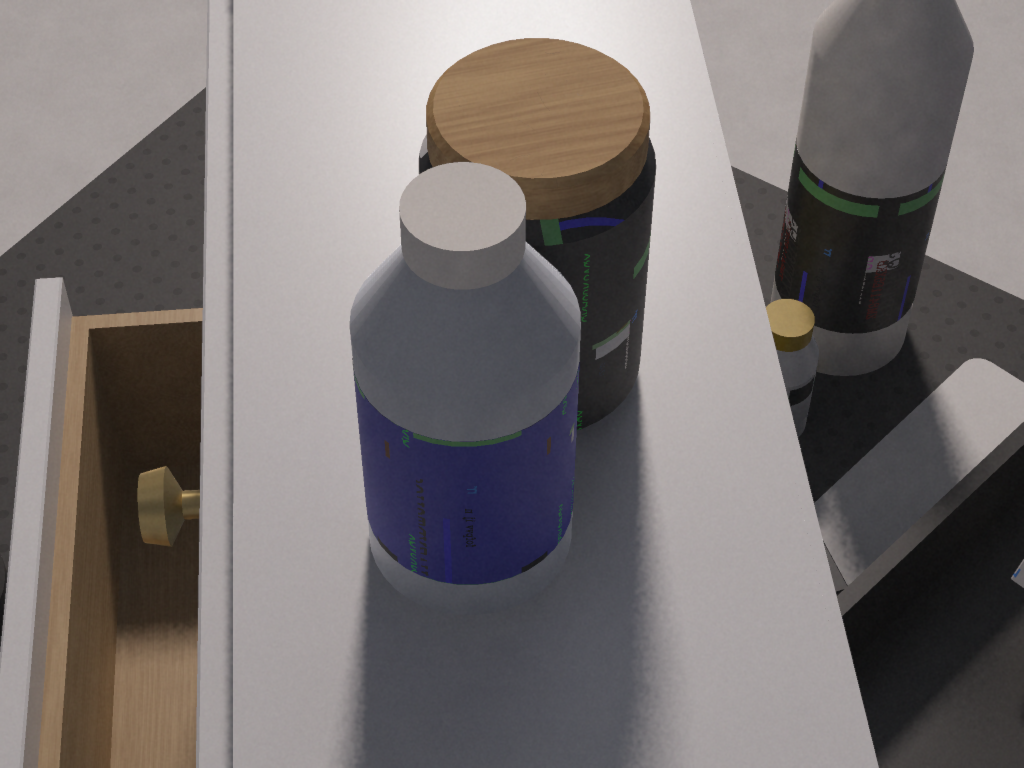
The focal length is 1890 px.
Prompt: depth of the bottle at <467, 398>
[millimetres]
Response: Somewhere near 457 mm.

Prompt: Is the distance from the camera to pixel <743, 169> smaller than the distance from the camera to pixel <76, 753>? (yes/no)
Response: no

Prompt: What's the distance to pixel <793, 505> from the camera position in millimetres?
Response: I'd estimate 552 mm.

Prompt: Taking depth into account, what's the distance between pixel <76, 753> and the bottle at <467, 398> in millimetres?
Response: I get 360 mm.

